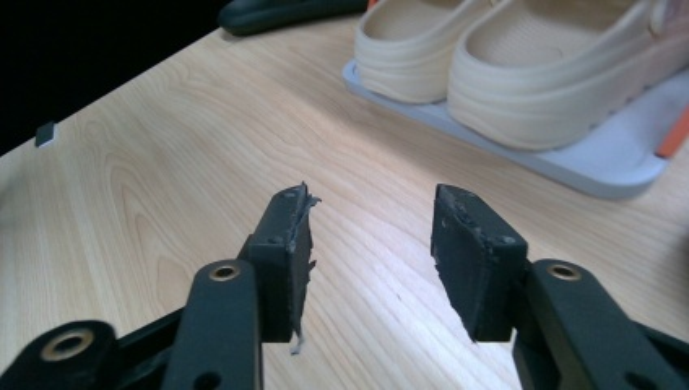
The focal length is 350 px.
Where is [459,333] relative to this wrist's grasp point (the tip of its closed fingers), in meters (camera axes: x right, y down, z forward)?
(0.046, 0.059, 0.054)

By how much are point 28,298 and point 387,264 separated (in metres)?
0.262

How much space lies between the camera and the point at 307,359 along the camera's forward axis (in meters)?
0.176

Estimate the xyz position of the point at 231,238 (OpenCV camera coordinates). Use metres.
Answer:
(-0.076, 0.030, 0.241)

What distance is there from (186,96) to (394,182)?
0.279 meters

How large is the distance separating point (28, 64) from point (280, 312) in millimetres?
525

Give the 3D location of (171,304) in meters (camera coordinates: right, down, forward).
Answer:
(-0.107, 0.069, 0.219)

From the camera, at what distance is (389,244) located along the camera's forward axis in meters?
0.207

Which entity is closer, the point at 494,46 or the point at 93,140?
the point at 494,46

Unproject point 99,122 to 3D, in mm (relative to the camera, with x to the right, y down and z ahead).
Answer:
(-282, -83, 405)

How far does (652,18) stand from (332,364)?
0.778 ft

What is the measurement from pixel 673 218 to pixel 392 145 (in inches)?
6.33

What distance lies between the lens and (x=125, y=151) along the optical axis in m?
0.349

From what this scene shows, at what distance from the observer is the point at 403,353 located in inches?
6.59

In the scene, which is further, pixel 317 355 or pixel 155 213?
pixel 155 213

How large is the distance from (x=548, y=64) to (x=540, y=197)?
0.238 feet

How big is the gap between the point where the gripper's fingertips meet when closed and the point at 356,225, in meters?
0.110

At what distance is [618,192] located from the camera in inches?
7.24

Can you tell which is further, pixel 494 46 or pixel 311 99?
pixel 311 99

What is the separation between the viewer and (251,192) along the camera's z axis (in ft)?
0.869

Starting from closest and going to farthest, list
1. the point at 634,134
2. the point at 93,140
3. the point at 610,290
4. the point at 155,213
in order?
the point at 610,290 → the point at 634,134 → the point at 155,213 → the point at 93,140

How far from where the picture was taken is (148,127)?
0.369 m

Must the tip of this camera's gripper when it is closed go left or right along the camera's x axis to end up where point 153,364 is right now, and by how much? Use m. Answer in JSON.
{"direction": "left", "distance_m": 0.042}

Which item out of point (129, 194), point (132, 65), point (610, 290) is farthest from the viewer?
point (132, 65)

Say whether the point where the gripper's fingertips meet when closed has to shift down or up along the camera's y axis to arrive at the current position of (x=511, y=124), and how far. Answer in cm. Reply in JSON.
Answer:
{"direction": "up", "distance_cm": 4.5}

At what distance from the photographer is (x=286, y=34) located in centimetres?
42.7

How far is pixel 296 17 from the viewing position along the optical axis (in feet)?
1.385
